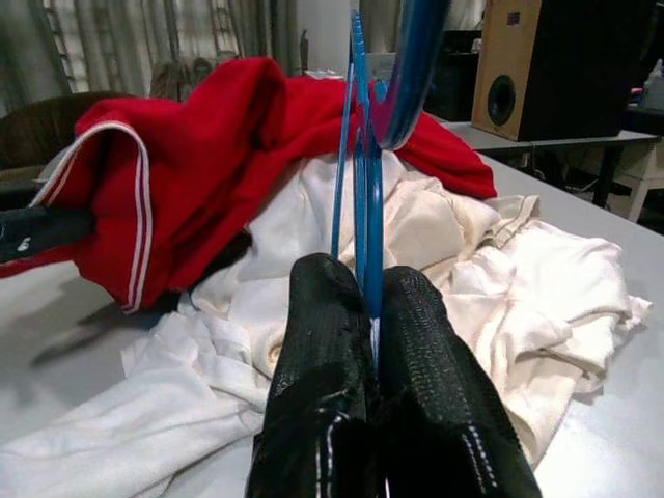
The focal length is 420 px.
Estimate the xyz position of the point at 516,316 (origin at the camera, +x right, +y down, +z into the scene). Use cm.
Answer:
(12.4, 4.8, 28.6)

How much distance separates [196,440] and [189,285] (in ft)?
0.40

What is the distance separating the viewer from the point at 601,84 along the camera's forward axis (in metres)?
0.92

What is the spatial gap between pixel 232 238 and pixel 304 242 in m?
0.06

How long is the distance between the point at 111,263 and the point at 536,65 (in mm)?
925

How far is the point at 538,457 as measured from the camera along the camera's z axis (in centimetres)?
21.6

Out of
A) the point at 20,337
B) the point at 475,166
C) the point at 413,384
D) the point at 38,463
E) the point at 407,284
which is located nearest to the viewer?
the point at 413,384

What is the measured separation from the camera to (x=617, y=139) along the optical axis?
0.95 m

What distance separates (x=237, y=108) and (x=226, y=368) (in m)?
0.16

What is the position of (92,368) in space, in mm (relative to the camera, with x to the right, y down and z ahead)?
(-163, 83, 281)

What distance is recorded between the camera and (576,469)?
218 millimetres

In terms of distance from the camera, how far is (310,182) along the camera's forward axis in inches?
12.58

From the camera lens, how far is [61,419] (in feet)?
0.72

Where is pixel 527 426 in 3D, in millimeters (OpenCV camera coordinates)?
(103, 97, 224)

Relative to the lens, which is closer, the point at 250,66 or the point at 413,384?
the point at 413,384

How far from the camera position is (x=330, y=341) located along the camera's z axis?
6.4cm

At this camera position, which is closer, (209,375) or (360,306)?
(360,306)

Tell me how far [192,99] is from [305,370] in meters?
0.24

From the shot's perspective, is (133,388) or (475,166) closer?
(133,388)

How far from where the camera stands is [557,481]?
0.21 m

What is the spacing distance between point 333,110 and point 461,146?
0.18 metres

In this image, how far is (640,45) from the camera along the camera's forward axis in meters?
0.90

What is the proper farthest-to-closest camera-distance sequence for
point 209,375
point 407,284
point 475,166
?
point 475,166 → point 209,375 → point 407,284
